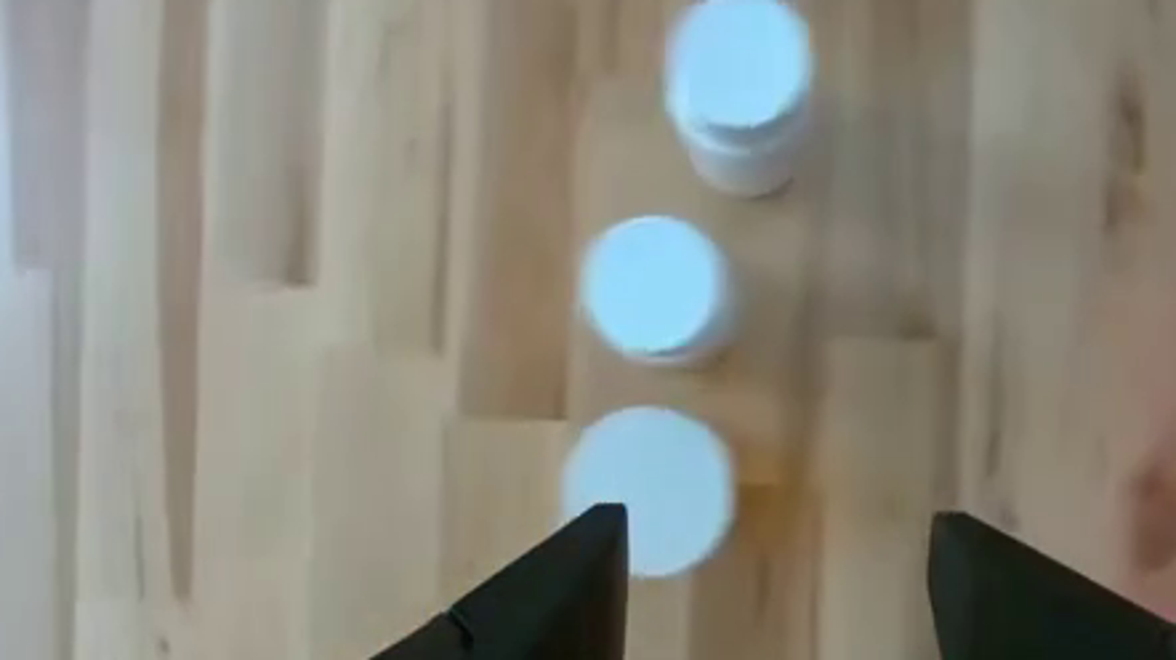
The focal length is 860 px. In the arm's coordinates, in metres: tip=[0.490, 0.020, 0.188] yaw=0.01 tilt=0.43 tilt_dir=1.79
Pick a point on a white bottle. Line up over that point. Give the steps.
White bottle: pixel (740, 54)
Spot straight below the gripper: (800, 502)
Gap right in the image: about -0.013 m
Gap up in the image: about 0.117 m
Image right, in the arm's axes = (cos(yaw), sin(yaw)) = (cos(0.01), sin(0.01)) = (1.000, 0.010)
Image up, in the arm's axes = (-sin(yaw), cos(yaw)) = (-0.010, 1.000)
Move = gap right * image right + gap up * image up = -0.013 * (1.000, 0.010) + 0.117 * (-0.010, 1.000) = (-0.014, 0.117) m
Target = tip + move = (0.490, 0.020) + (-0.014, 0.117) = (0.476, 0.137) m
Distance to move = sqrt((-0.014)^2 + 0.117^2) = 0.118 m
Lined up before the move (within 0.02 m)? 0.118 >= 0.02, so no
